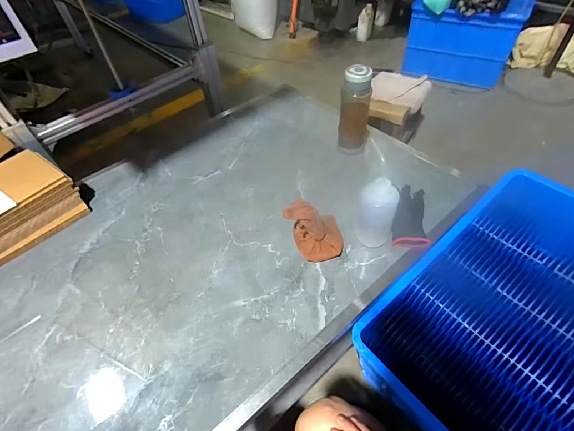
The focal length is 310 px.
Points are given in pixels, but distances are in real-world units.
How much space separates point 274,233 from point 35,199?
570 millimetres

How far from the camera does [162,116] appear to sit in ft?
6.442

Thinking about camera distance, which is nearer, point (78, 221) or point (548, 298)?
point (548, 298)

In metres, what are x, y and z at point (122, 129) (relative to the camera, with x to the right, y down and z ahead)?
(-0.996, -0.521, 1.902)

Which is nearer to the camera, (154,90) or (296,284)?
(296,284)

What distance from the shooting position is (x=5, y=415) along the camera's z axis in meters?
0.518

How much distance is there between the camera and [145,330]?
596mm

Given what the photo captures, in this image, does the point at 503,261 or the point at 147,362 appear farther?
the point at 503,261

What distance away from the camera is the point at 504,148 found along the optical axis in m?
1.180

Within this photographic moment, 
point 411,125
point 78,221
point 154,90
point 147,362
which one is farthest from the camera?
point 411,125

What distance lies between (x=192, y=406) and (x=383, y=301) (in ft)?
1.360

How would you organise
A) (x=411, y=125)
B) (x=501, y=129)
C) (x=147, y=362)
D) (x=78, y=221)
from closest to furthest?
(x=147, y=362) → (x=78, y=221) → (x=501, y=129) → (x=411, y=125)

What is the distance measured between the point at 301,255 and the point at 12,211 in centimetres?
66.9

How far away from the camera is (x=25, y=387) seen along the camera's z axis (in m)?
0.543

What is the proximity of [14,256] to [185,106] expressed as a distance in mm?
1515

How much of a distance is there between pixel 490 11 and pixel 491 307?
1832 mm

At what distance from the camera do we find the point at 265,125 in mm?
1010

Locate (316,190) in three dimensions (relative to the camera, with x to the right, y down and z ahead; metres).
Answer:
(0.077, -0.064, 0.813)

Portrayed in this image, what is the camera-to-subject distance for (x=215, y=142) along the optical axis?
3.205 ft

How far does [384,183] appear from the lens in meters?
0.590

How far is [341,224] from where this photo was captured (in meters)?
0.728

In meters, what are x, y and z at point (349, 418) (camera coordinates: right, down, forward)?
(0.099, 0.323, 0.498)

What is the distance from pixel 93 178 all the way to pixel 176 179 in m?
0.261
